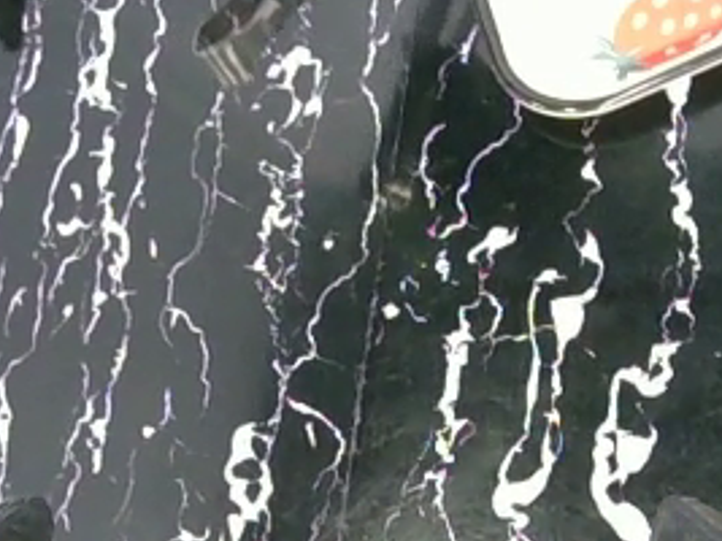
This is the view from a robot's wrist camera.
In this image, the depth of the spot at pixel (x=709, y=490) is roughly 38 cm.
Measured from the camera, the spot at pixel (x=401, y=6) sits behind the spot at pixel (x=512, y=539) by 11 cm.
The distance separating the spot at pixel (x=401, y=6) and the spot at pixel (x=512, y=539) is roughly 26 cm.
